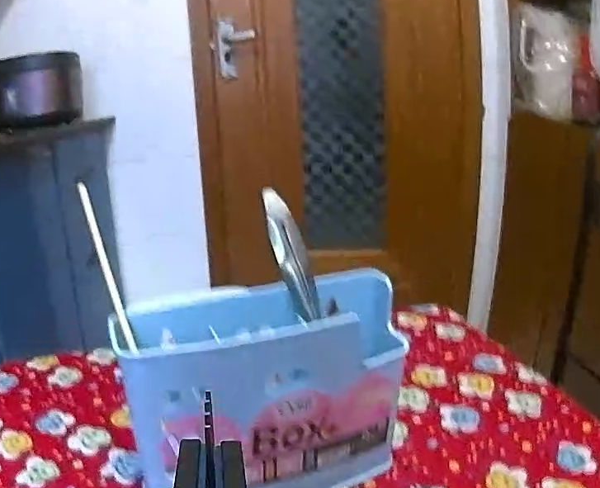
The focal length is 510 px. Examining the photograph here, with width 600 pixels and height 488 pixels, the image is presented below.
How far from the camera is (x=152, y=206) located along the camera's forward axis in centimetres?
156.8

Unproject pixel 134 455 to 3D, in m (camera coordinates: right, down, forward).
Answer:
(-0.132, 0.170, 0.371)

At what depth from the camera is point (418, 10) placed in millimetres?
1419

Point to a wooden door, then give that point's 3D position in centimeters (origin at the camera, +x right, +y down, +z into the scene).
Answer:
(333, 45), at (11.6, -59.2, 144.4)

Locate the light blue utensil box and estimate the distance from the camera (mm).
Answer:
[258,385], 289 mm

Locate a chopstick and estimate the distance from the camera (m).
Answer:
(102,260), 0.317 m

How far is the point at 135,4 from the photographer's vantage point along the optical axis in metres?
1.38

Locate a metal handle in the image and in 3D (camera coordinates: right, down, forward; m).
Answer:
[290, 260], at (-0.006, 0.011, 0.353)

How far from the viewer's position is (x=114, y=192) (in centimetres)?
154.5

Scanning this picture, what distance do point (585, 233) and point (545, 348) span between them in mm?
733

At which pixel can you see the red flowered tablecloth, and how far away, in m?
(513, 466), 0.362 m

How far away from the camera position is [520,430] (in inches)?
15.97

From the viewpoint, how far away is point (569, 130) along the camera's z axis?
3.500 ft

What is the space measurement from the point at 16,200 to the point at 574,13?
4.729 ft

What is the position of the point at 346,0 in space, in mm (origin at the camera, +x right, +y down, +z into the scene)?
(160, -730, 1405)

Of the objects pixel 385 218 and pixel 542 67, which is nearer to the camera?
pixel 542 67

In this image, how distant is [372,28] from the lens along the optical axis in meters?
1.44

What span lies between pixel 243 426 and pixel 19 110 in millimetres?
1184

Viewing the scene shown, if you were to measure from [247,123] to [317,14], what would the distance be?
398 millimetres

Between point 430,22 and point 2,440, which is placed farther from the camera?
point 430,22

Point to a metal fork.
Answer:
[206,417]

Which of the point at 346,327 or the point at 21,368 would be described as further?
the point at 21,368

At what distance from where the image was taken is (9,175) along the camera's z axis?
2.901 ft
